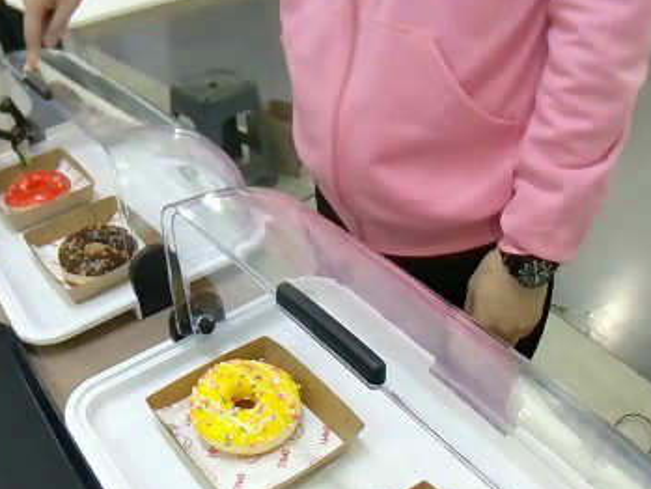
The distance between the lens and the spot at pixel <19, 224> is 30.7 inches.
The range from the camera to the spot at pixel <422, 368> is 22.0 inches.
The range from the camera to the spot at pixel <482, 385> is 20.6 inches.
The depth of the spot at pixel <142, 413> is 22.2 inches.
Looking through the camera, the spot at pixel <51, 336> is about 24.6 inches away.
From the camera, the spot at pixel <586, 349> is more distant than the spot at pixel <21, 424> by 47.8 inches.
